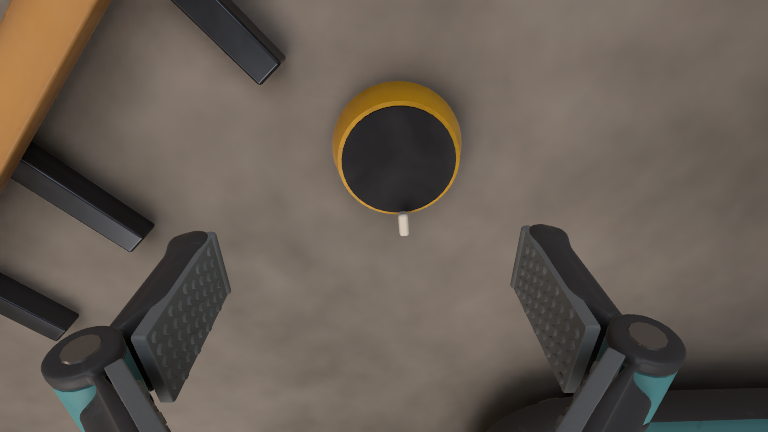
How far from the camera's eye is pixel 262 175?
0.263 metres

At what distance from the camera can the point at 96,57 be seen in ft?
0.734

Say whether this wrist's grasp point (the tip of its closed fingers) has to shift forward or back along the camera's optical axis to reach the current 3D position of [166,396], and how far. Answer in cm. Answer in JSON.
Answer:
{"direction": "back", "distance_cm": 3.4}

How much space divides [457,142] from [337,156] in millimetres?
69

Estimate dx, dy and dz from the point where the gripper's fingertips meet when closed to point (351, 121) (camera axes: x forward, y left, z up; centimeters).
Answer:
(8.7, 1.3, 6.6)

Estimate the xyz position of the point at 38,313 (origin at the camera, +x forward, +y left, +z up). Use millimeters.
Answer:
(299, 255, -72)

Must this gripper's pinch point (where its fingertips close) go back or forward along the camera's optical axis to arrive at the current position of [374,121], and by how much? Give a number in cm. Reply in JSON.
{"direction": "forward", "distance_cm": 8.4}

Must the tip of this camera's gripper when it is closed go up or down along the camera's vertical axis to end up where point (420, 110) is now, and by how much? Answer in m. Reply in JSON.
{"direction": "up", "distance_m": 0.070}

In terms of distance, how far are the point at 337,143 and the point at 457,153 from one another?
69 mm

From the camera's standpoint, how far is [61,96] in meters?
0.234

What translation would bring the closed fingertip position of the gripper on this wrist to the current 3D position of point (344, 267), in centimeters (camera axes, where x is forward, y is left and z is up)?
(16.8, 2.5, -2.5)

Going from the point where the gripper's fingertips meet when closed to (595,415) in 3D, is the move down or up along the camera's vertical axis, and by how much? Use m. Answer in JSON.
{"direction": "down", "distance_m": 0.023}

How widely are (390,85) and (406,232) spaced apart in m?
0.086

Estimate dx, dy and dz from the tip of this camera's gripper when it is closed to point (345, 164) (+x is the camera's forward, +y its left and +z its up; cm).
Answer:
(9.7, 1.7, 4.3)

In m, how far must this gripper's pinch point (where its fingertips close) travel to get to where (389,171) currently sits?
0.107

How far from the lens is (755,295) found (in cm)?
32.8

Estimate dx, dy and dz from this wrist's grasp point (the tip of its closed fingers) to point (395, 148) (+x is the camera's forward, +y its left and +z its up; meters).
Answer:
(0.092, -0.011, 0.052)

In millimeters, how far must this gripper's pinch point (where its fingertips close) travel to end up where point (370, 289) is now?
185

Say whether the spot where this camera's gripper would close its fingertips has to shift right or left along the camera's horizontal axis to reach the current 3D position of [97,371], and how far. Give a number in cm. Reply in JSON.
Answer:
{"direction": "left", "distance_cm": 5.4}

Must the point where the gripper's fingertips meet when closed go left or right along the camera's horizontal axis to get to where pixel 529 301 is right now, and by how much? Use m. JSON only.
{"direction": "right", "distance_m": 0.049}
